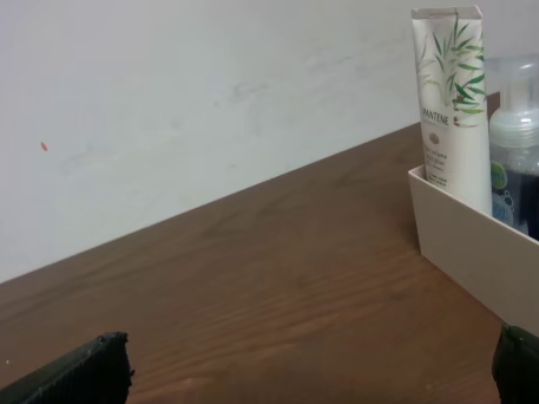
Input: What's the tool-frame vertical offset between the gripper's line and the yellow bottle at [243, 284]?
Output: The camera can't see the yellow bottle from here.
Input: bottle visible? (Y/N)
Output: Y.
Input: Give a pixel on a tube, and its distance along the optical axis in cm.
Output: [451, 106], 25.4 cm
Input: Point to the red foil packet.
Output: I can't see the red foil packet here.
